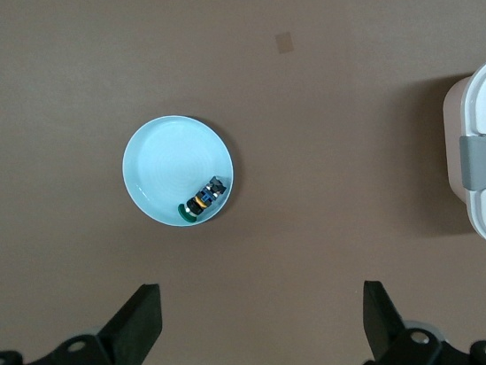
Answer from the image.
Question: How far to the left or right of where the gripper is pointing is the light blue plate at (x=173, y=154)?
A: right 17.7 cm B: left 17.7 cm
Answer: B: left 17.7 cm

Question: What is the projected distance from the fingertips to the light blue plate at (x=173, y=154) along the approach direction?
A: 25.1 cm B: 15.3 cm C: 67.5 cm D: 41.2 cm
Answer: D: 41.2 cm

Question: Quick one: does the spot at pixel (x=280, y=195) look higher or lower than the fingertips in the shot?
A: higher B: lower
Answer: A: higher

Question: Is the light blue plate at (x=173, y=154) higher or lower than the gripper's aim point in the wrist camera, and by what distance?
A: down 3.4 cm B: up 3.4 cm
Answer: B: up 3.4 cm

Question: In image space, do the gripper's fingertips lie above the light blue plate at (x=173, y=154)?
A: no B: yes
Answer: A: no

